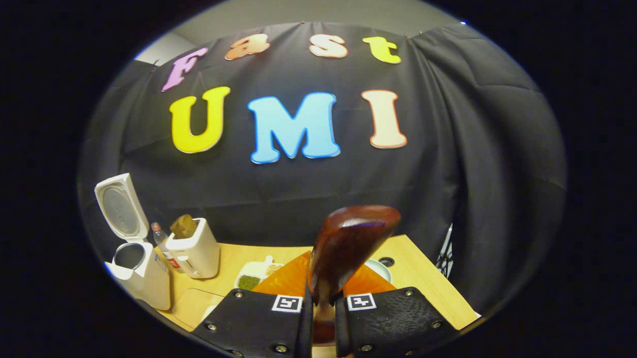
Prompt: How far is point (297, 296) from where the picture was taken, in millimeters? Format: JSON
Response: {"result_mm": 69}

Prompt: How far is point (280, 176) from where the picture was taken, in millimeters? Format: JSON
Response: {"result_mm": 602}

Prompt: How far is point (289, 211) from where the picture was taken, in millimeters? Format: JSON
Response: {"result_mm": 624}

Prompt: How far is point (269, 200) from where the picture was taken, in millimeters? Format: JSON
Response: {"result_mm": 611}

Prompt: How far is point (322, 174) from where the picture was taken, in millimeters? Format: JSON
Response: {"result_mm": 616}

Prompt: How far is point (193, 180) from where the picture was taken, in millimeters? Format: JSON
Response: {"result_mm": 554}

